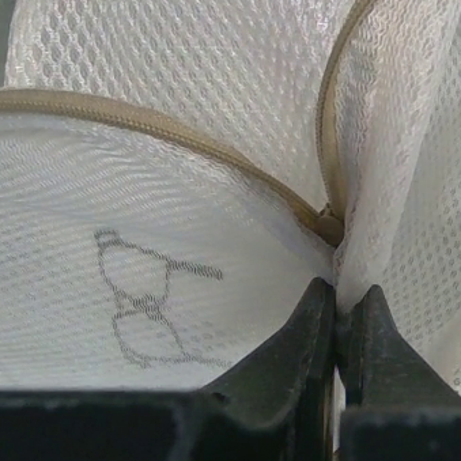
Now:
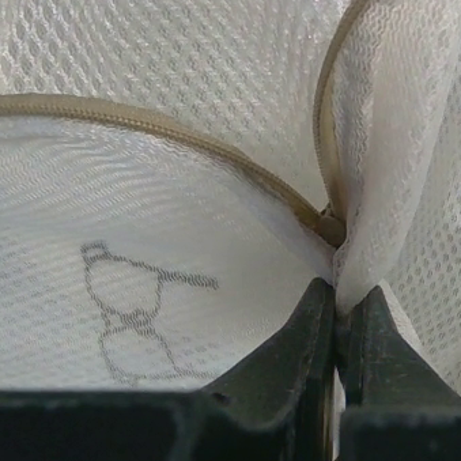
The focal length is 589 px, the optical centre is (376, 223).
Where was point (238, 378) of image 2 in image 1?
on the gripper
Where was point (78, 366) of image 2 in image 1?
[93, 339]
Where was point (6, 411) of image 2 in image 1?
on the gripper
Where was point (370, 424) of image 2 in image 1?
on the gripper
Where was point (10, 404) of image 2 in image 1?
on the gripper
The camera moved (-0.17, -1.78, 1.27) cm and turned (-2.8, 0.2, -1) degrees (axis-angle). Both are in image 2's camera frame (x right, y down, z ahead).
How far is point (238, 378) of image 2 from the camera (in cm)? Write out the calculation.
Match in image 1: it moves with the camera, so can't triangulate
Depth by eye ≈ 8.5 cm
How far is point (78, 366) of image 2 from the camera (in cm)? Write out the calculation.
Match in image 1: (93, 339)
Lens distortion: small
Without the rotation = (93, 339) rotated by (2.8, -0.2, 1) degrees = (91, 305)
Parallax in y = 305 − 366 = -61 px
Pixels from centre = 305 − 223 = 82 px
Depth = (focal length × move down − pixels from centre × move ahead) ÷ parallax = (589 × (-1.78) − 82 × 1.27) ÷ (-61) = (-1048.42 − 104.14) ÷ (-61) = -1152.56 ÷ (-61) = 18.9 cm
